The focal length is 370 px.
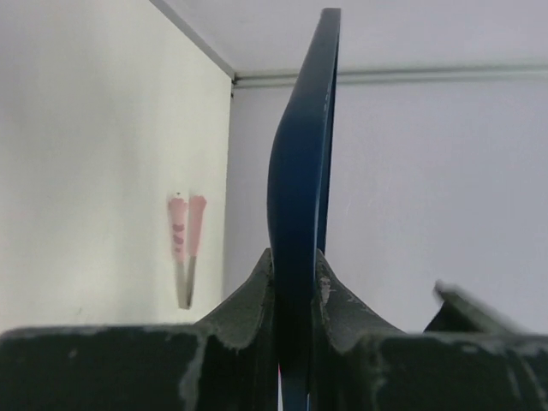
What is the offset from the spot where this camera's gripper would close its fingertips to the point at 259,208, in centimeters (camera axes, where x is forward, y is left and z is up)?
(68.3, 4.1, 1.2)

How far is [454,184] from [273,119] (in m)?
0.407

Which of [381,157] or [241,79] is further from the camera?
[241,79]

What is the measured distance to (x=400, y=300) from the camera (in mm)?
744

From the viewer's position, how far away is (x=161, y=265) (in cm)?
54.7

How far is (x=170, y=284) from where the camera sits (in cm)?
57.3

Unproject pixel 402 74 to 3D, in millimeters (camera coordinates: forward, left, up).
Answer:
(738, -262, 269)

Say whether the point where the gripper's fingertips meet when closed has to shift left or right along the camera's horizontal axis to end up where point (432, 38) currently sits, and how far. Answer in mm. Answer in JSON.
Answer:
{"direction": "right", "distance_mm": 262}

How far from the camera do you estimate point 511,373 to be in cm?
3.0

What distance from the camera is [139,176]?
1.615 feet

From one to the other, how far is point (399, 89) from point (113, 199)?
592 millimetres

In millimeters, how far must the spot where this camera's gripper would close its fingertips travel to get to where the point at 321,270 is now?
37

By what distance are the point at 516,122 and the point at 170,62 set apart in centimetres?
64.2

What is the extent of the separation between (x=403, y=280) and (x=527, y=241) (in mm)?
248

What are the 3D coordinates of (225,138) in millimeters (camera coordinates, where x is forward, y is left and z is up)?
(748, 95, 134)

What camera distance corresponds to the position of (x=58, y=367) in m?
0.033

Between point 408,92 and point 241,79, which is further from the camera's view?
point 241,79

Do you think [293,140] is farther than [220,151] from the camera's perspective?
No

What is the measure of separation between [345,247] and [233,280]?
26.4 cm

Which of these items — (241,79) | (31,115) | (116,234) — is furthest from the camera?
(241,79)

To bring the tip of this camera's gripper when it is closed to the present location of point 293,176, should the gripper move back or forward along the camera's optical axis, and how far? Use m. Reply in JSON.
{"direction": "back", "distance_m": 0.065}

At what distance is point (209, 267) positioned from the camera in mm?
696

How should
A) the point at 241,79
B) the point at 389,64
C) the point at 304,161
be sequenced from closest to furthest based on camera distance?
the point at 304,161 < the point at 389,64 < the point at 241,79

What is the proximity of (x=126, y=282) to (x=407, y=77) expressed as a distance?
25.16 inches

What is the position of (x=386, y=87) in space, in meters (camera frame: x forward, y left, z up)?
(0.760, -0.236, 0.247)

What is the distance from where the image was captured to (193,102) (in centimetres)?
62.0

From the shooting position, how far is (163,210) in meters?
0.548
